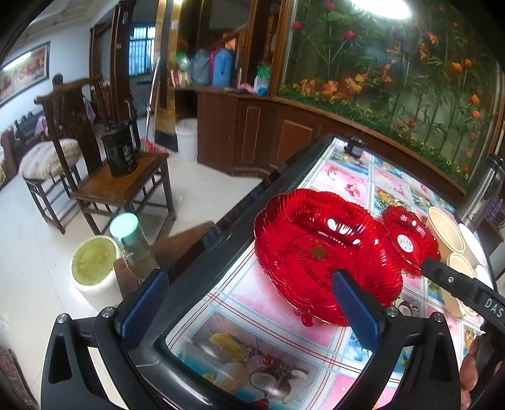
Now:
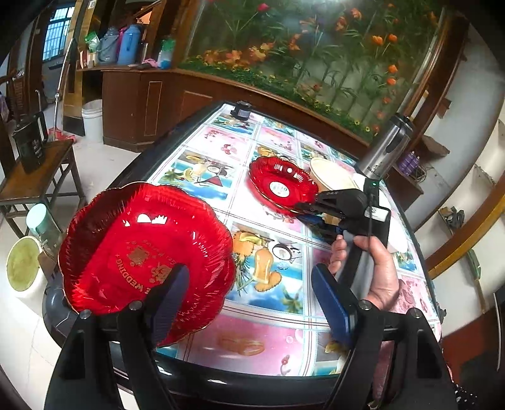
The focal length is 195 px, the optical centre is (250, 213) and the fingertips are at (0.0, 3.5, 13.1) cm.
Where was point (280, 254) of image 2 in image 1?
[403, 313]
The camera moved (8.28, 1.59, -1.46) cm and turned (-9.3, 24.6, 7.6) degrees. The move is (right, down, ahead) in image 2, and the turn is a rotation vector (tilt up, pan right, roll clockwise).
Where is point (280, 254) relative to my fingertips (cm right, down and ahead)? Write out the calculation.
In image 1: (403, 313)
Lens distortion: too large to triangulate
Depth by eye ≈ 28.4 cm
Right of the camera = (x − centre x) × depth ÷ focal length = (280 − 250) × 28.4 ÷ 195 = 4.4 cm
Down from the camera = (y − centre y) × depth ÷ focal length = (254 − 213) × 28.4 ÷ 195 = 6.0 cm
Offset = (right, down, depth) − fingertips = (4.4, 6.0, 28.4) − (0.0, 3.5, 13.1) = (4.4, 2.5, 15.3) cm
Between the fingers? no
